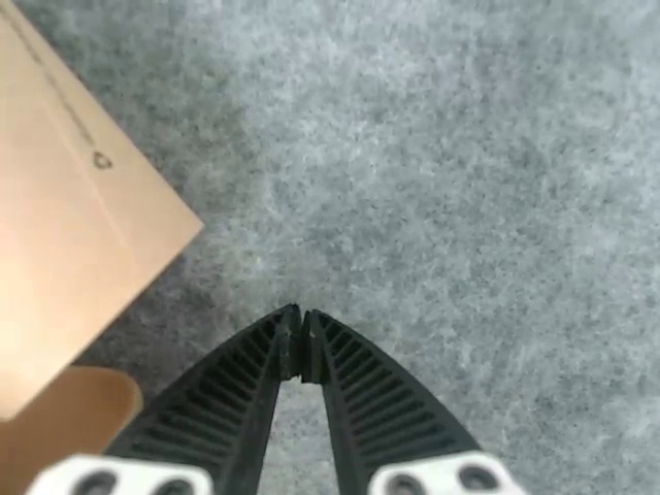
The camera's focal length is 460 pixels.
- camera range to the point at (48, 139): 0.073 m
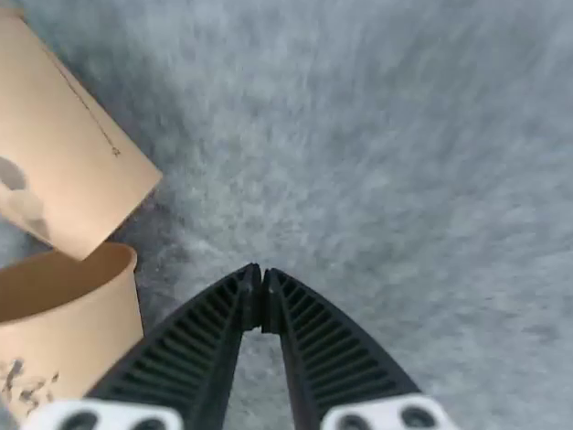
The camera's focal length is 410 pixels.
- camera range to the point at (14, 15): 0.158 m
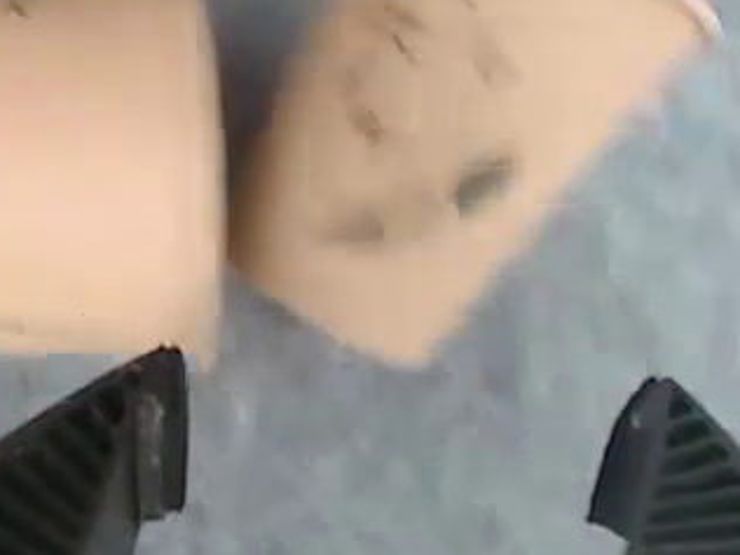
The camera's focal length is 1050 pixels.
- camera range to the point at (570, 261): 0.293 m
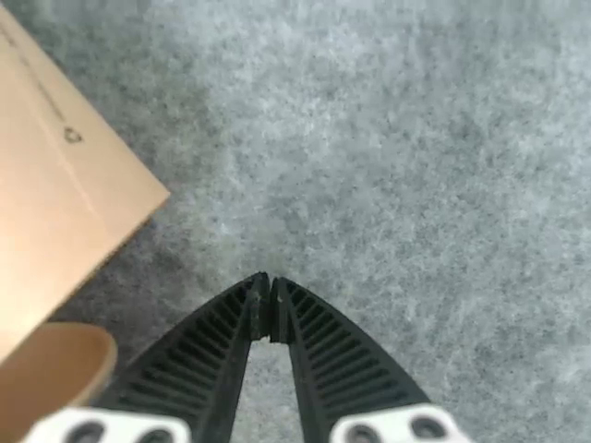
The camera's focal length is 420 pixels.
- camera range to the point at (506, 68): 0.126 m
